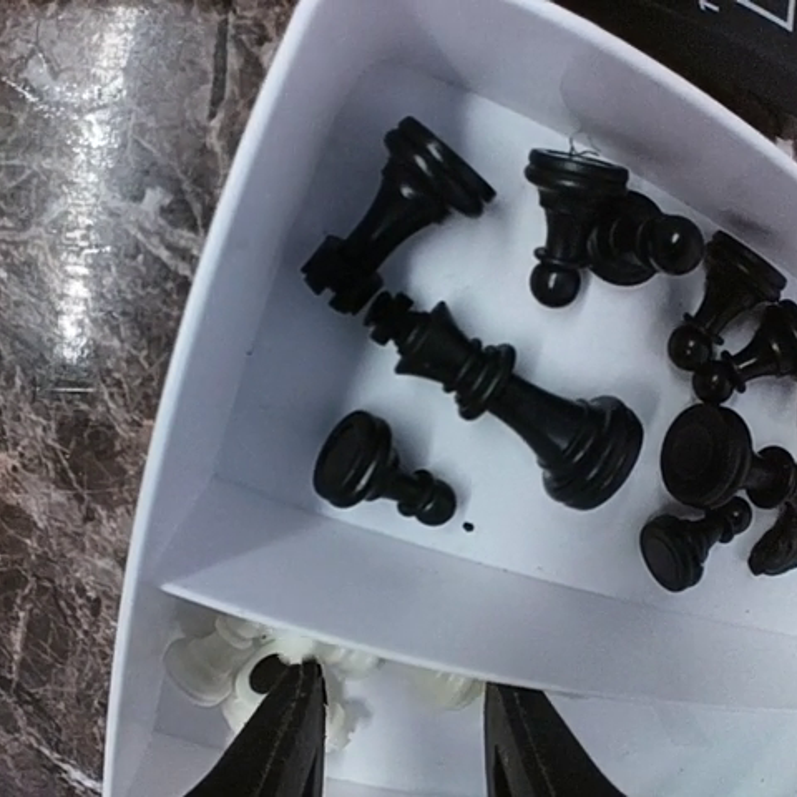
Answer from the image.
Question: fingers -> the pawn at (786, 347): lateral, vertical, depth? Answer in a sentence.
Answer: I'd say 66 mm right, 59 mm up and 18 mm forward.

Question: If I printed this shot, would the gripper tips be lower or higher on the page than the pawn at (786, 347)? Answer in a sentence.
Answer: The gripper tips are lower in the shot.

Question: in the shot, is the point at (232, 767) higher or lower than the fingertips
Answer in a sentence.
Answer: The point at (232, 767) is lower in the shot.

